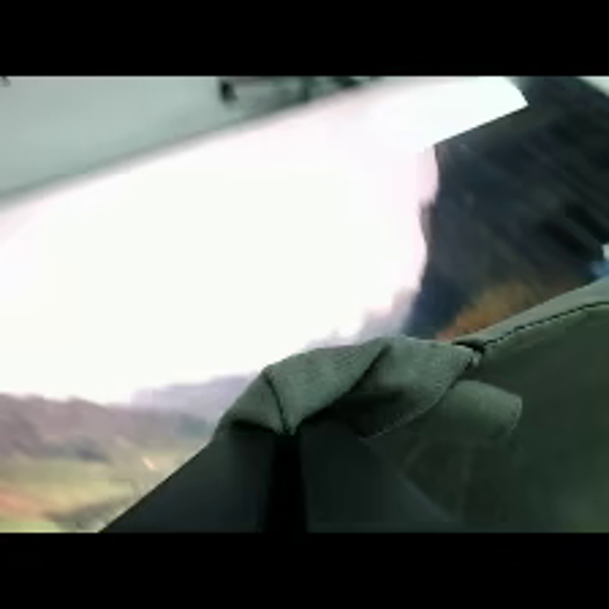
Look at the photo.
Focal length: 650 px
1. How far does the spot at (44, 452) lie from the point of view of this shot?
66.1 cm
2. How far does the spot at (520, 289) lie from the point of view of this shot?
81.8 cm
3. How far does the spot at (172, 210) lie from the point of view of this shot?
85.2 cm
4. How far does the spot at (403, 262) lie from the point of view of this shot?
83.3 cm
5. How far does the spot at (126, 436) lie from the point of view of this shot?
67.9 cm
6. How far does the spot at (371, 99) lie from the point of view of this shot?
101.1 cm
